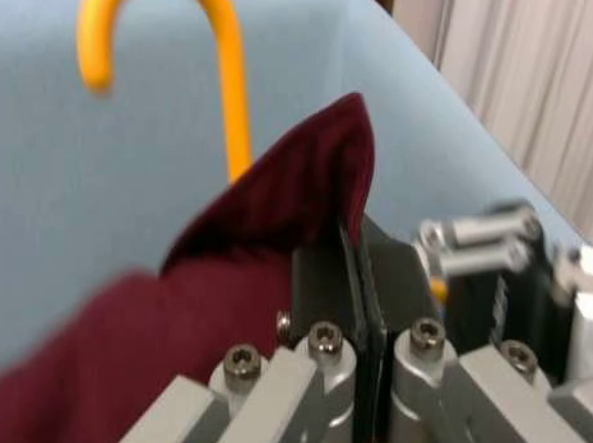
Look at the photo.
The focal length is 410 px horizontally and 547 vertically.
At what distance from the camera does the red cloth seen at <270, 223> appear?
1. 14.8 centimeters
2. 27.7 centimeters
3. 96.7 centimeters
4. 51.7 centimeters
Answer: 1
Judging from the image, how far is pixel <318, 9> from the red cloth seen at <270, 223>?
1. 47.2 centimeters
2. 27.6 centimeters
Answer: 1
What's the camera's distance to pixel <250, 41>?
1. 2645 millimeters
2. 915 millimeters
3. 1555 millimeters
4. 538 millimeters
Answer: 4
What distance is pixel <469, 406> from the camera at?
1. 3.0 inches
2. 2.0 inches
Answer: 1
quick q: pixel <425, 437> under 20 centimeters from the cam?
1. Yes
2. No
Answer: 1
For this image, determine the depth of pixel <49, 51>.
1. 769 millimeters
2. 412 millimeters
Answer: 2
